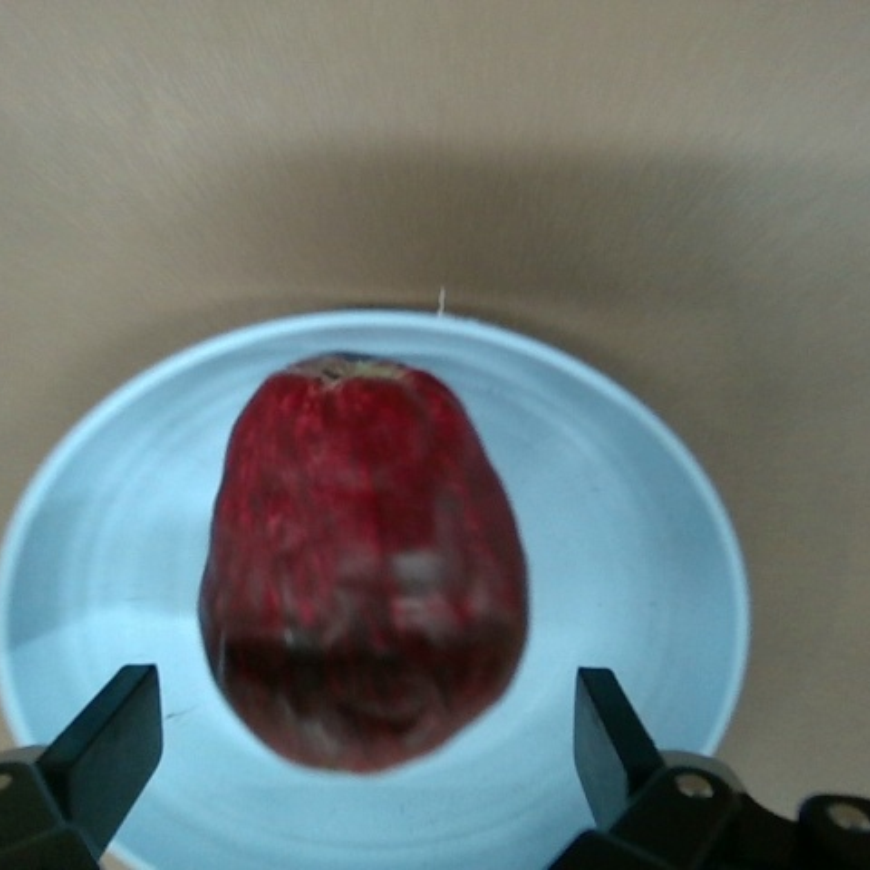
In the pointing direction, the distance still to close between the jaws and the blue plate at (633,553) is 1.3 inches.
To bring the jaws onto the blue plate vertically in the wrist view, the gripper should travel 1.1 inches up.
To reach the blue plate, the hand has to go right.
